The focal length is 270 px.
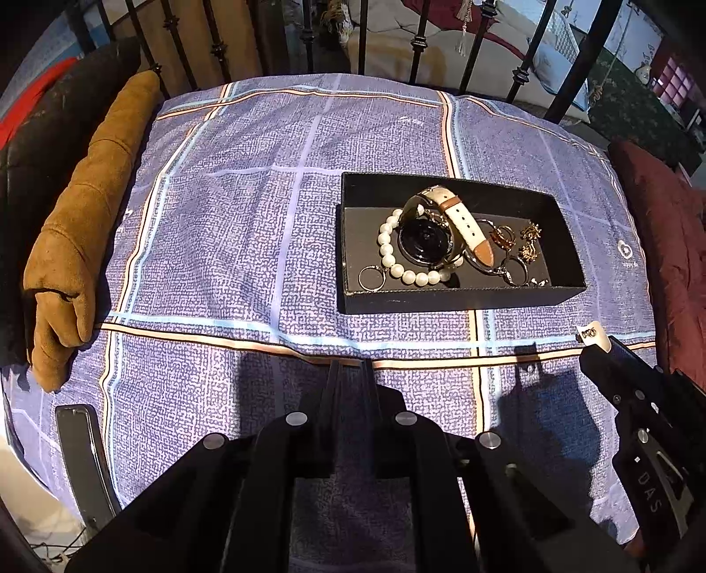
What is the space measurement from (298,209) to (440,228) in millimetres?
117

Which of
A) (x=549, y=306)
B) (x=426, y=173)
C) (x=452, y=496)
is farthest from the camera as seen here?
(x=426, y=173)

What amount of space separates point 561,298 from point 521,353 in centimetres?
6.2

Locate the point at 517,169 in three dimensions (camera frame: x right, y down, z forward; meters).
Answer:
(0.190, -0.148, 0.246)

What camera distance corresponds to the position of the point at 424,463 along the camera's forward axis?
0.060 meters

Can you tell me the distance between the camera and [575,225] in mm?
224

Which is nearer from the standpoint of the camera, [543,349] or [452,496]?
[452,496]

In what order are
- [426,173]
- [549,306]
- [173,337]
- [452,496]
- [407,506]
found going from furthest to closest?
[426,173], [549,306], [173,337], [407,506], [452,496]

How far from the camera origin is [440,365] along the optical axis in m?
0.178

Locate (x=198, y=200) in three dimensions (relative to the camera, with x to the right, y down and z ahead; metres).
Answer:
(-0.141, -0.088, 0.208)

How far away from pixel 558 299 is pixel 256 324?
0.792ft

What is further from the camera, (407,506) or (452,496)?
(407,506)

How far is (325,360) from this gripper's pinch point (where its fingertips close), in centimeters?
4.7

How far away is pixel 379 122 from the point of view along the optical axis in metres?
0.251

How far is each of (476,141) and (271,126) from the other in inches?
9.24

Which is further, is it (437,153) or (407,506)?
(437,153)

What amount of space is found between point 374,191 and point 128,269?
23.3 centimetres

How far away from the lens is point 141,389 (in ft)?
0.503

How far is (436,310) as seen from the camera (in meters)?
0.189

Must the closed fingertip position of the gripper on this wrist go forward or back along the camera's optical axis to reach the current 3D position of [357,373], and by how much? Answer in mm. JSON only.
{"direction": "forward", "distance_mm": 40}

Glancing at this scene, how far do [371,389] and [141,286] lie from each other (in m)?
0.216

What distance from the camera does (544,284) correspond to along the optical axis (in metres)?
0.203

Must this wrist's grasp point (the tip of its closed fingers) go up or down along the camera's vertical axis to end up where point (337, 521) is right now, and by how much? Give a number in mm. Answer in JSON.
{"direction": "down", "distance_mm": 109}

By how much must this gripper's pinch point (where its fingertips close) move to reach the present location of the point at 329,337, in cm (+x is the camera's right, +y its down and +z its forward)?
(-1.5, -0.8, 4.6)

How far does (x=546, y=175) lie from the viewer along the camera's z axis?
0.246 m

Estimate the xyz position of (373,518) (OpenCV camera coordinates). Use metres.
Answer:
(0.014, 0.143, 0.131)

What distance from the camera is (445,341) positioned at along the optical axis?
184mm
